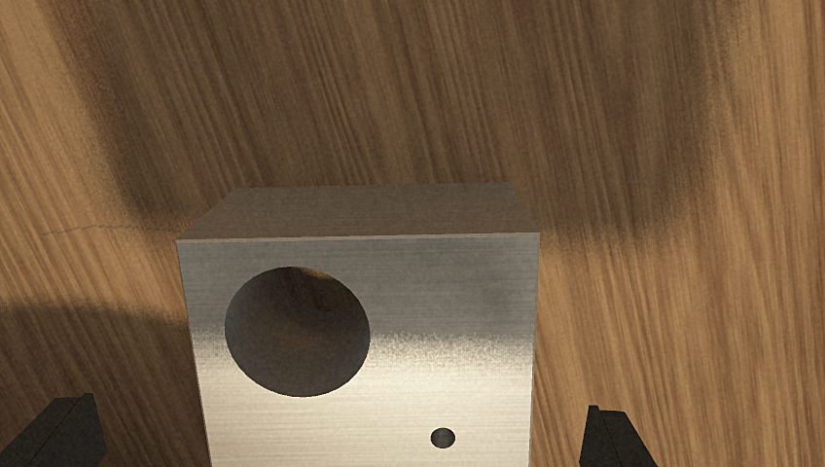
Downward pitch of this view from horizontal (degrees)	71
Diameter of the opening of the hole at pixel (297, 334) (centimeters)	2.6
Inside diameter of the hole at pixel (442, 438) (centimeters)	0.5
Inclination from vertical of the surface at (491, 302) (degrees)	90
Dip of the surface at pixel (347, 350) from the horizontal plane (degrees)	90
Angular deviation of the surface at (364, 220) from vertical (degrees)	0
